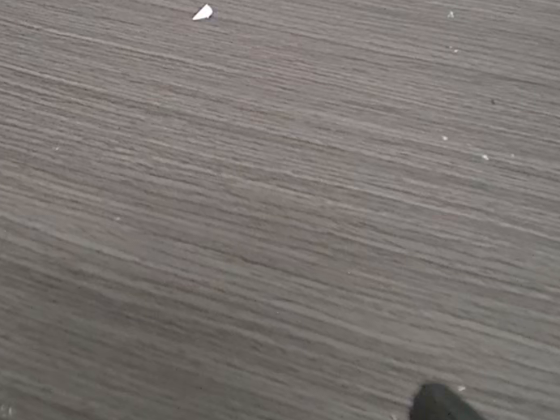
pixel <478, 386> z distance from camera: 18.3cm.
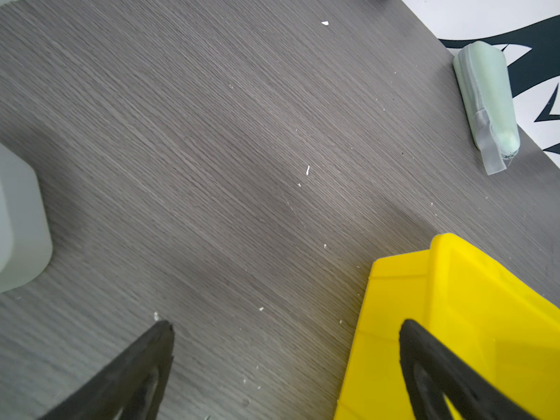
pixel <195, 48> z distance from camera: 20.4cm.
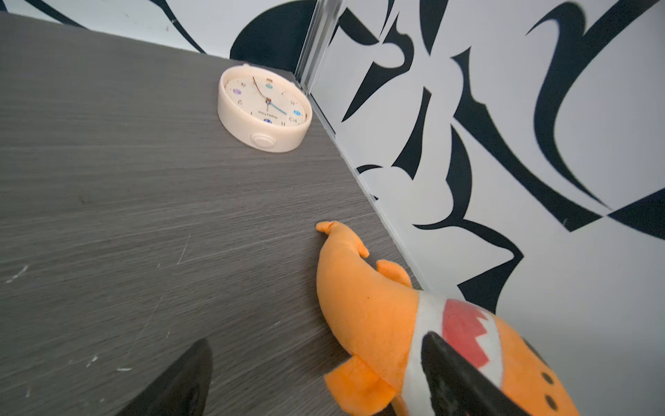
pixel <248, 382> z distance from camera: 15.8cm.
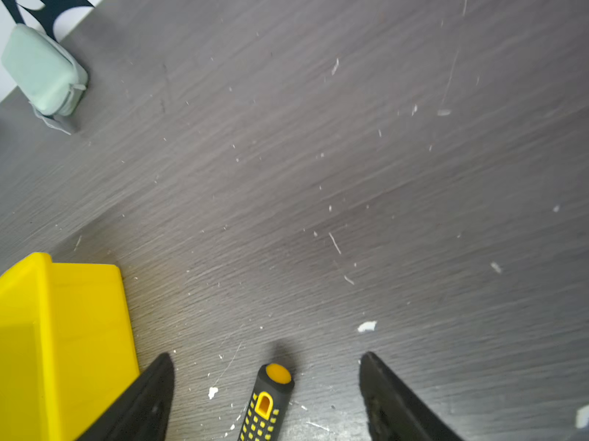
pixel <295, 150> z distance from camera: 20.5cm.
